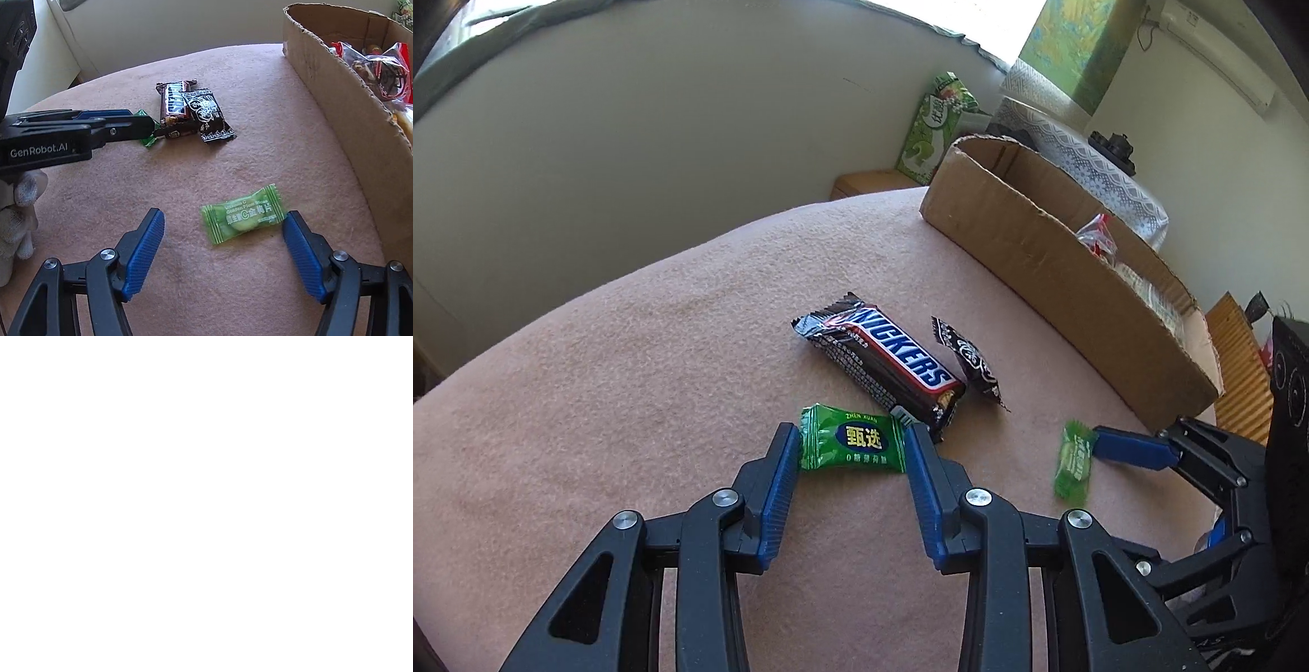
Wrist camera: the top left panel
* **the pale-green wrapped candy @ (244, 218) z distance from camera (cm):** 12
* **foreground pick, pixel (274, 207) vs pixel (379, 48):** pixel (274, 207)
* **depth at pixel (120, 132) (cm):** 14
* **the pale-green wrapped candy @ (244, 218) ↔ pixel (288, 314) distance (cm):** 6
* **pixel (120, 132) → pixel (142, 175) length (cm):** 4
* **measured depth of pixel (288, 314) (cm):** 9
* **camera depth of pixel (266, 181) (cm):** 13
